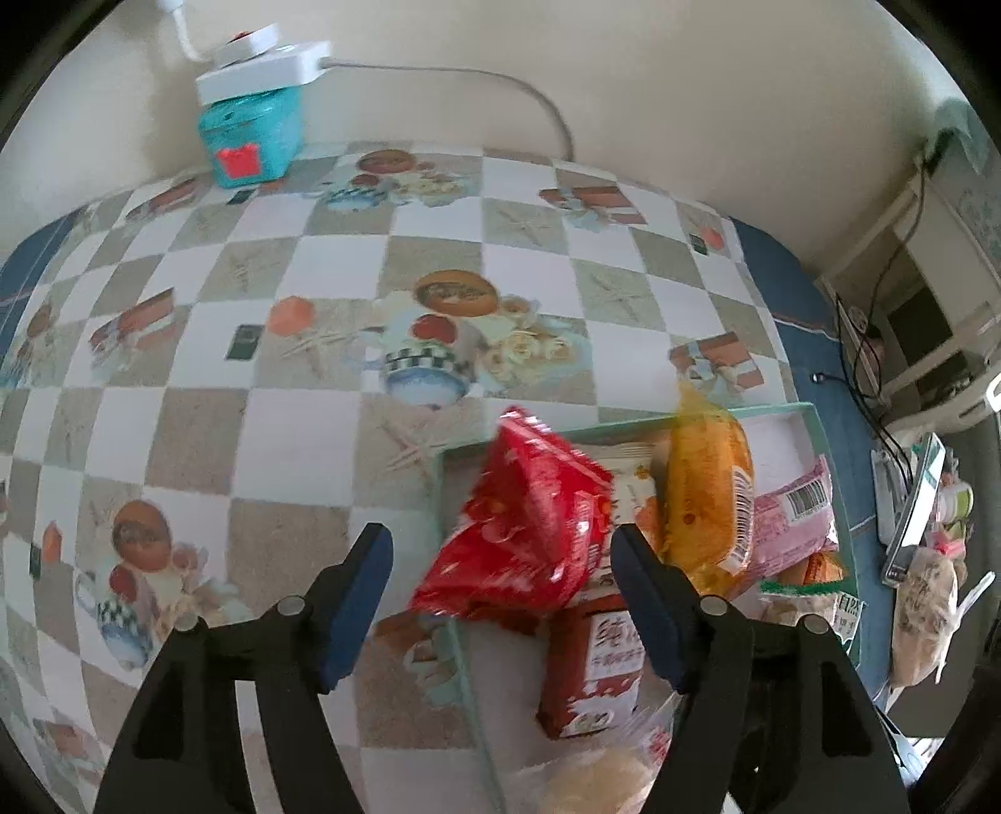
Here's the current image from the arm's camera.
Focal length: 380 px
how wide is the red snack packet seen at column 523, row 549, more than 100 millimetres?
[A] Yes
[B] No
[B] No
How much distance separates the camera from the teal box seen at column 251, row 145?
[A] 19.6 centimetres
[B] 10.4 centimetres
[A] 19.6 centimetres
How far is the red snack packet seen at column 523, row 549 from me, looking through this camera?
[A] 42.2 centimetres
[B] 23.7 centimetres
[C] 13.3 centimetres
[C] 13.3 centimetres
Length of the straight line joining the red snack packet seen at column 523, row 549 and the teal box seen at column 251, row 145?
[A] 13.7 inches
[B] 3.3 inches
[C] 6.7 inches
[A] 13.7 inches
